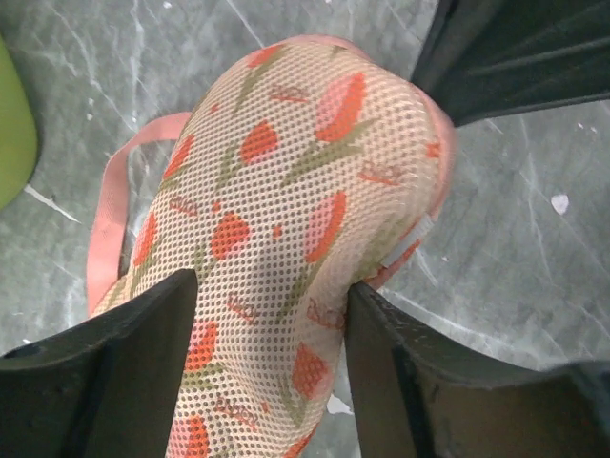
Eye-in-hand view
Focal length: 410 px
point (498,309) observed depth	0.243 meters
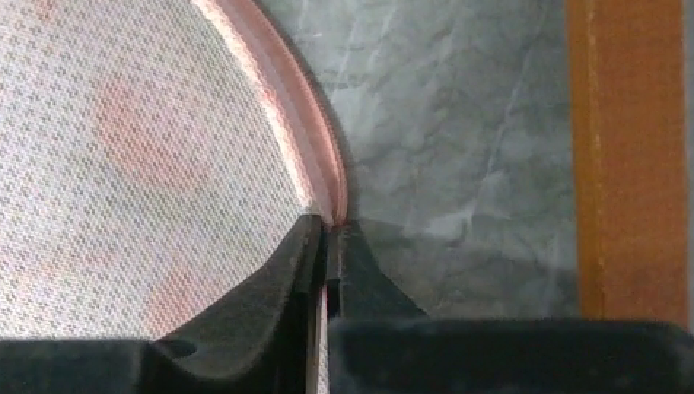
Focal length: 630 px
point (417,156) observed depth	0.147 meters
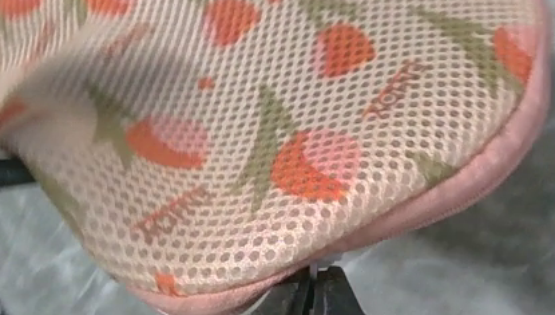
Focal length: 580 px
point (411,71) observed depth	0.145 meters
